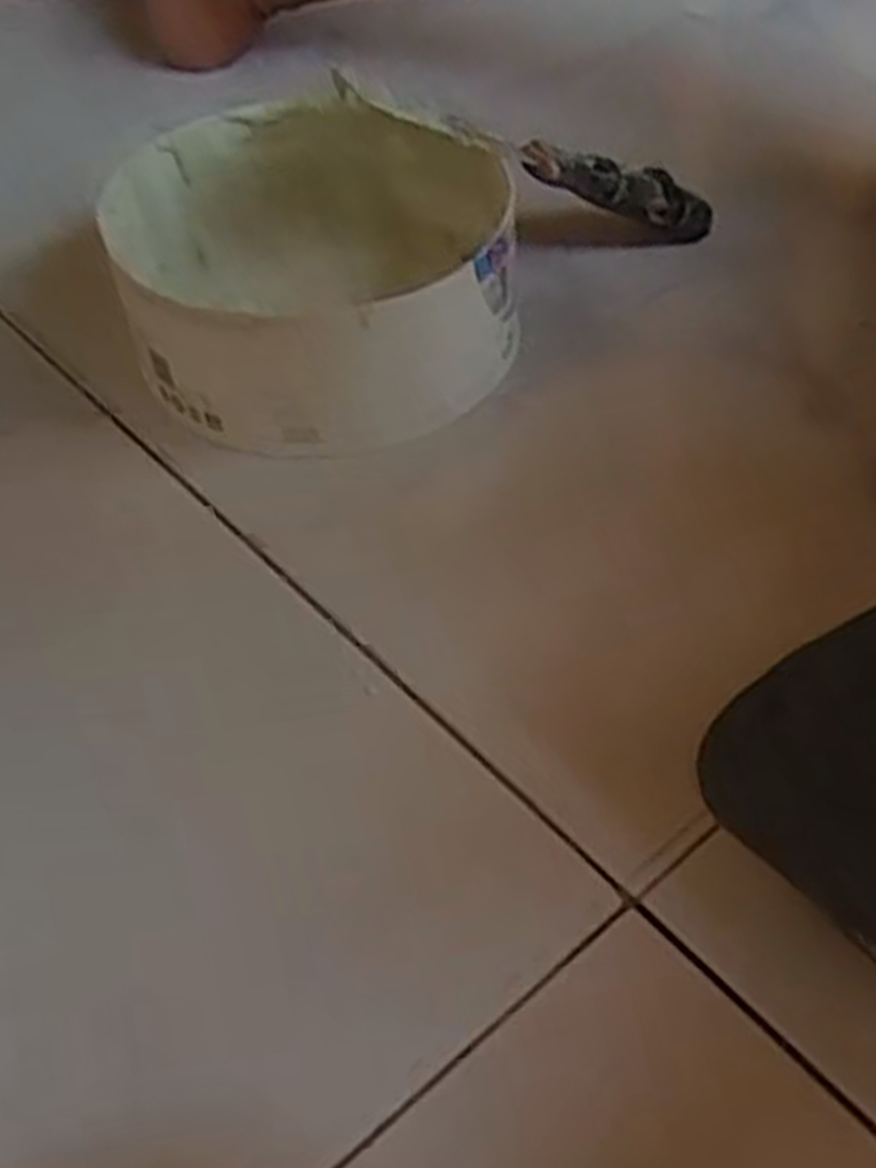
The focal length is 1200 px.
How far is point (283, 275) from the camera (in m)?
0.501
